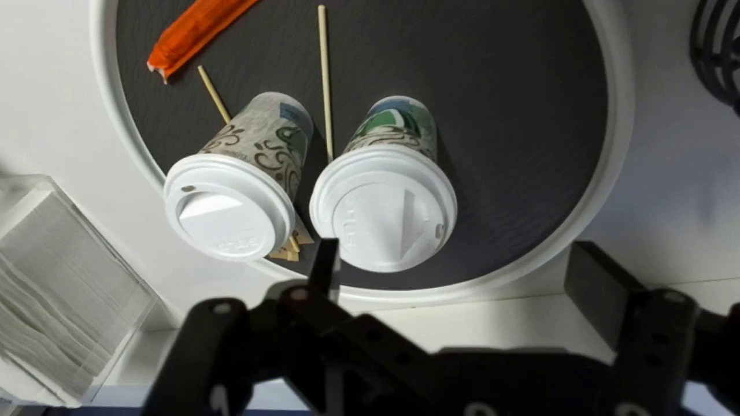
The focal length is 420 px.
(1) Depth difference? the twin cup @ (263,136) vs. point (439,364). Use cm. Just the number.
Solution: 22.3
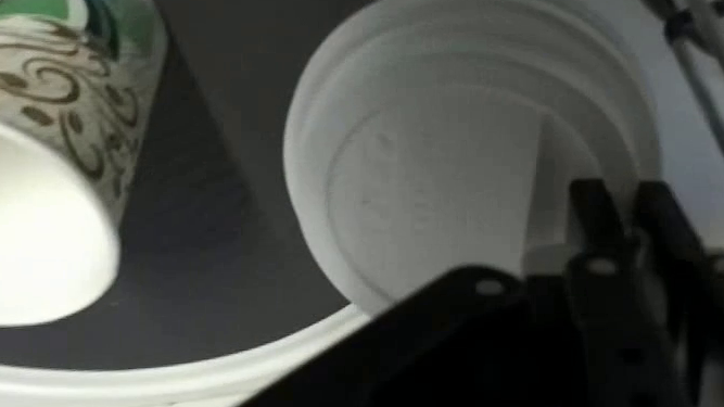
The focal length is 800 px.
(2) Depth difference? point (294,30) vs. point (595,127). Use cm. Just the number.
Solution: 17.8
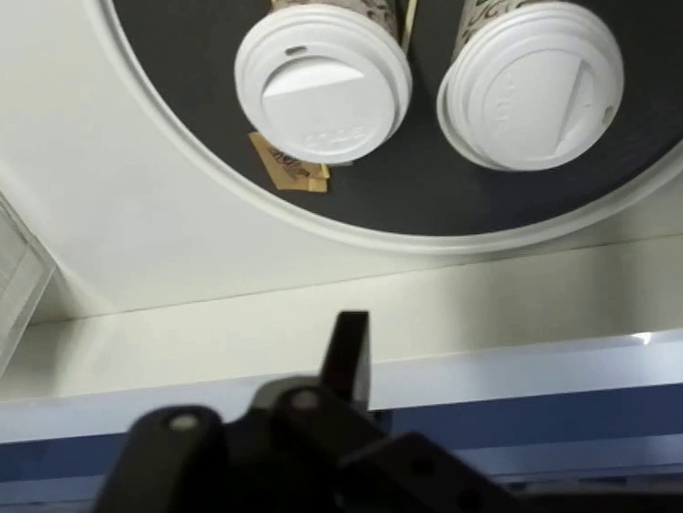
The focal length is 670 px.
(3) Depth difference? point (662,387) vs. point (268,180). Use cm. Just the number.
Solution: 9.5
